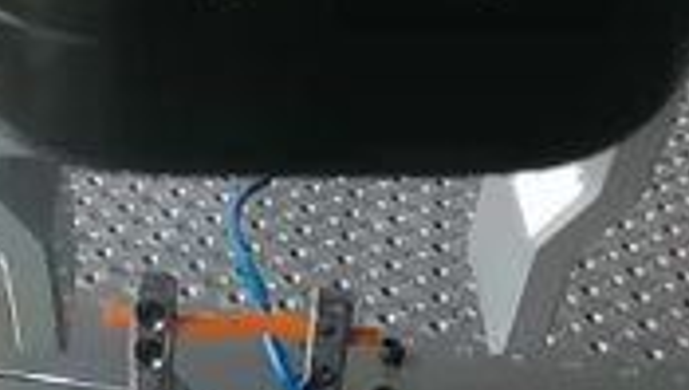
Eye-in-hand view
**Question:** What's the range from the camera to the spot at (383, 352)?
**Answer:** About 17.5 inches from the camera.

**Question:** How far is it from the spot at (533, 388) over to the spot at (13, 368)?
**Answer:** Around 7.4 inches, point to point.

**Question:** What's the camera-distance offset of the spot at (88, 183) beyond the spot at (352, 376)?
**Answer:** Looks like 4.3 inches.

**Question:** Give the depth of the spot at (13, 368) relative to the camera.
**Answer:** The spot at (13, 368) sits about 16.5 inches away.

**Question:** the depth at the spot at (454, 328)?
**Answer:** Approximately 18.6 inches.

